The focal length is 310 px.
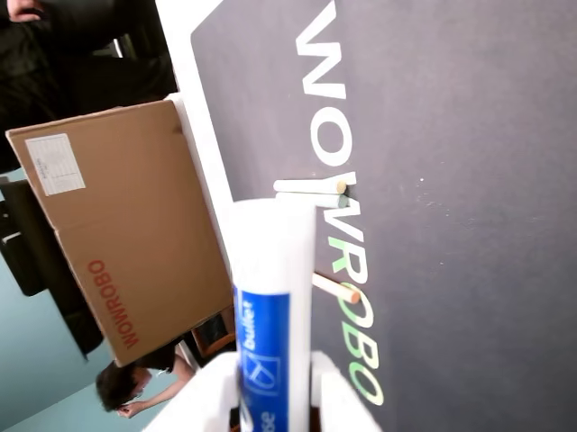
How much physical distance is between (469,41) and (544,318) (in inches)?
4.81

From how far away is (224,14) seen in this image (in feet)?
0.866

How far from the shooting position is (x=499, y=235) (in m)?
0.141

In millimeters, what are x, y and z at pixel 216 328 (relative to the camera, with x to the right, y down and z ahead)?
(-382, 590, 1713)

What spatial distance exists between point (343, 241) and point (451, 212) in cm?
9.1

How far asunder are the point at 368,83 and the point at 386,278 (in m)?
0.124

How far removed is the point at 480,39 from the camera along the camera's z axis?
0.121m

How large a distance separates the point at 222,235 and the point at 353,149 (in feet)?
1.073

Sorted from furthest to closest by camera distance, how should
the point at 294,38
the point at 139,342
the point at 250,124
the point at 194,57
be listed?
the point at 139,342 > the point at 194,57 > the point at 250,124 > the point at 294,38

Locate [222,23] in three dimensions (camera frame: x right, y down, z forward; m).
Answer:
(-0.056, -0.170, 0.271)

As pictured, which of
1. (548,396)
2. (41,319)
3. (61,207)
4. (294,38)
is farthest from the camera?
(41,319)

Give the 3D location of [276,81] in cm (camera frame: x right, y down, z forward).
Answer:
(-0.8, -10.4, 23.6)

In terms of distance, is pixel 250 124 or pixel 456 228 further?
pixel 250 124

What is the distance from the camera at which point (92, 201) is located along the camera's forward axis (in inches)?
17.96

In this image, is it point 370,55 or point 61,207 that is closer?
point 370,55

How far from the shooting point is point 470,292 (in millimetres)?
164

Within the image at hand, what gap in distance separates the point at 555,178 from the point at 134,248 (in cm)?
51.9

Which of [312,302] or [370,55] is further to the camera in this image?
[312,302]

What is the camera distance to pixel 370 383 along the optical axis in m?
0.275

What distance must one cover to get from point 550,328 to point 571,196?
0.062m

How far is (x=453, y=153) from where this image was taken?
146mm

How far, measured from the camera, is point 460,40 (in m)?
0.127

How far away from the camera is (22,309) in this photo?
2488mm
